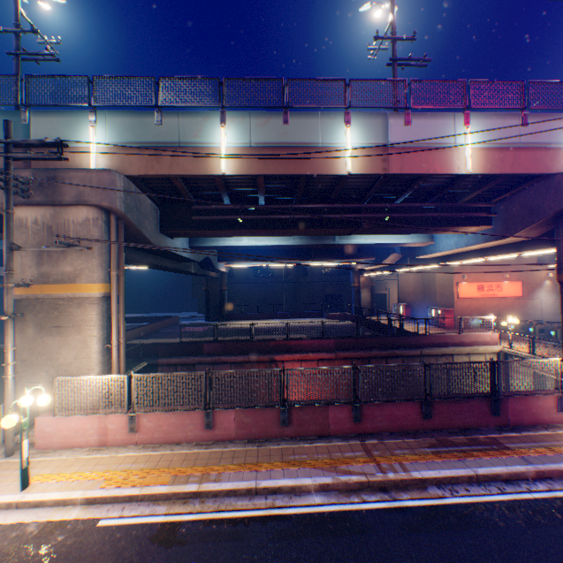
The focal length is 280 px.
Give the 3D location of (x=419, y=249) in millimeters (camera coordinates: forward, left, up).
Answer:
(22629, -11023, 2552)

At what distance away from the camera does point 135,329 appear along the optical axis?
27629 millimetres

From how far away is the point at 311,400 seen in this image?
8864 mm

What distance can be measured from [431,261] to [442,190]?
37.3 feet

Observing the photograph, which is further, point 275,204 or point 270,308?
point 270,308

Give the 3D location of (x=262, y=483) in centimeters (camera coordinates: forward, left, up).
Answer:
(691, 45, -495)

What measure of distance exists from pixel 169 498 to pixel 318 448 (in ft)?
13.5

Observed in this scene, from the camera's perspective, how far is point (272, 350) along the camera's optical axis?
19.7 m

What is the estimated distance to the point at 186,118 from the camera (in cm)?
1120

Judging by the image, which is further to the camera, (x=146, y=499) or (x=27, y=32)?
(x=27, y=32)

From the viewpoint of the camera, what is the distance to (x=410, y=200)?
49.8 ft

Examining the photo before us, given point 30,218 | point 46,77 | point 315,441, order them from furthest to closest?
point 46,77, point 30,218, point 315,441

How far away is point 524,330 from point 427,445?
23105mm

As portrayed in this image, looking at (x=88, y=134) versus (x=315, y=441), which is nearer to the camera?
(x=315, y=441)

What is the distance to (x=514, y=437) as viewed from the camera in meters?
8.75

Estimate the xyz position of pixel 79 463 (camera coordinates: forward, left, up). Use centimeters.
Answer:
(790, 567, -509)

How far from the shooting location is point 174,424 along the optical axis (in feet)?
28.9

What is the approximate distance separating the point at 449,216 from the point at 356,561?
1502cm

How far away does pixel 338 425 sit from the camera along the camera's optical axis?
9.07 m

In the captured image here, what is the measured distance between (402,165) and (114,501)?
1426 centimetres

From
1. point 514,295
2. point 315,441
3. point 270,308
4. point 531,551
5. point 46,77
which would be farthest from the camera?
point 270,308

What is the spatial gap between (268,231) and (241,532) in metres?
12.2

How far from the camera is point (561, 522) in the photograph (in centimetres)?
585
